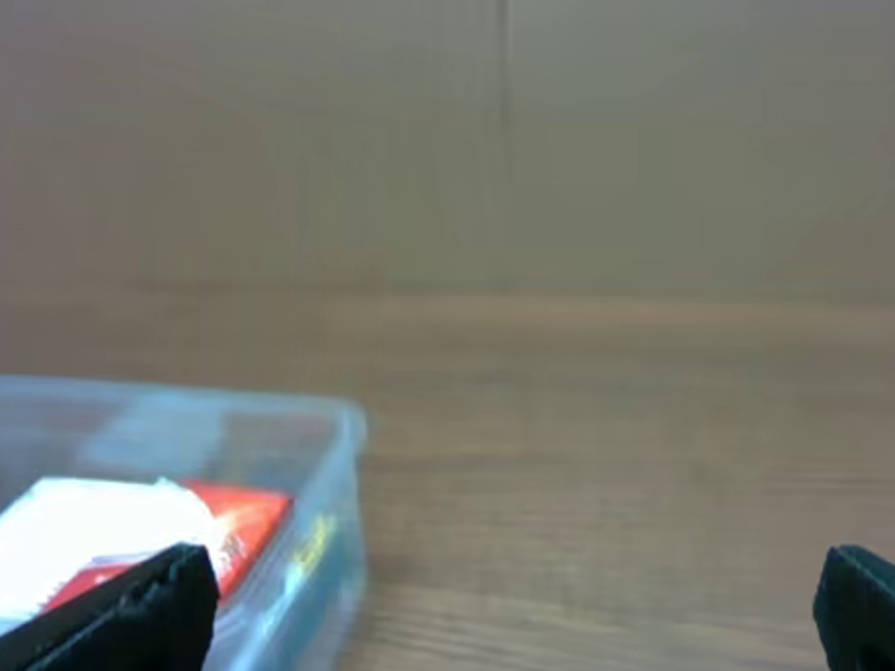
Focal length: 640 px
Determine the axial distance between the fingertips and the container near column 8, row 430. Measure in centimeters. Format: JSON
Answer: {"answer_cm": 23.2}
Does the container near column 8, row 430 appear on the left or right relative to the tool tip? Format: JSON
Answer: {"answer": "left"}
